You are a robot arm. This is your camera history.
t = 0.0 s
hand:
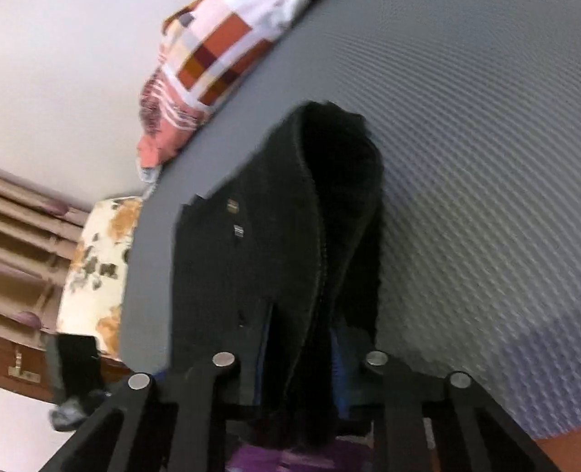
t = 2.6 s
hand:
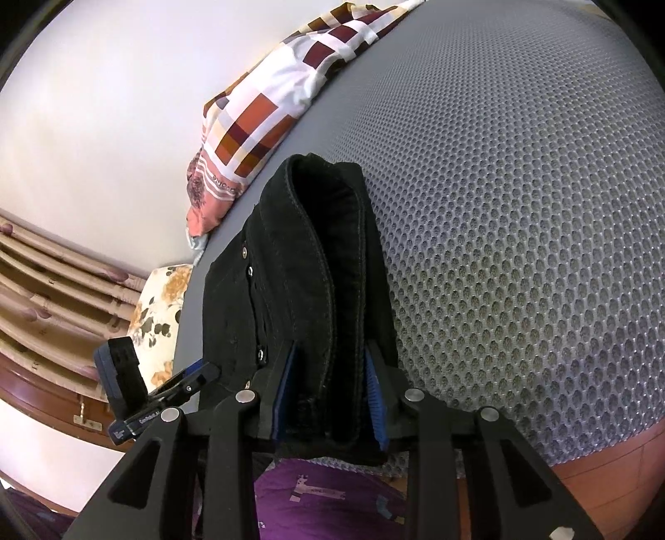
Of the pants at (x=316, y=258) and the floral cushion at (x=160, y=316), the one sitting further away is the floral cushion.
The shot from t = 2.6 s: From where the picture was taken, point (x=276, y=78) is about 35 cm away.
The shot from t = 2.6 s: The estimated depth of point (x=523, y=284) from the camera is 8 cm.
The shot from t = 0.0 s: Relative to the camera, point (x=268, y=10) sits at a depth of 33 cm.
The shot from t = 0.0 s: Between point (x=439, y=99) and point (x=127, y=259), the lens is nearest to point (x=439, y=99).
